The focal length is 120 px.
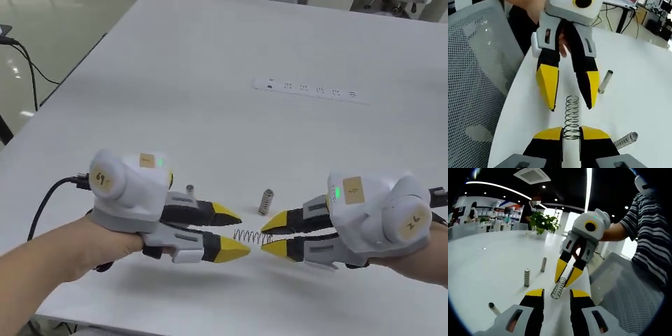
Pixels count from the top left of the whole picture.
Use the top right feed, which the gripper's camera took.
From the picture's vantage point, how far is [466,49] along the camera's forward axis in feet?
0.50

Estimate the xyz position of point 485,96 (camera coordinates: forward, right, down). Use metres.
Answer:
(0.192, -0.138, 0.026)

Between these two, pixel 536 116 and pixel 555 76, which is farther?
pixel 536 116

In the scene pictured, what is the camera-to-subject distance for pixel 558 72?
13.3cm

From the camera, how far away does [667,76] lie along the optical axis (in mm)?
325

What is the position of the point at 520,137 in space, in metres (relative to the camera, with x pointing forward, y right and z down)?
(0.169, -0.062, 0.085)

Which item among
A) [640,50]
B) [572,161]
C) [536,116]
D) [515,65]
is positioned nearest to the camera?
[572,161]

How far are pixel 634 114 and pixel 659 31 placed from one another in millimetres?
4980

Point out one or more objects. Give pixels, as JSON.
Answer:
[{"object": "grey mesh chair", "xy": [455, 83]}, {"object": "spring", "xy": [572, 114]}]

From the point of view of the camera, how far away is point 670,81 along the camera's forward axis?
0.30 m

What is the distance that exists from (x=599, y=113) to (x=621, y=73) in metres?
0.15

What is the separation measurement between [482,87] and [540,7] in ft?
0.58

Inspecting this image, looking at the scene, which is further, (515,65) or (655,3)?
(655,3)

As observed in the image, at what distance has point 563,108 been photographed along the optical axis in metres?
0.21

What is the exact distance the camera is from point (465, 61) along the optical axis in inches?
5.98

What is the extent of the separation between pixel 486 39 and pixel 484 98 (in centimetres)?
11.1

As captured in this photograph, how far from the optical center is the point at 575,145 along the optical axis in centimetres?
17.0

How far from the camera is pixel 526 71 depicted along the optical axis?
267 millimetres
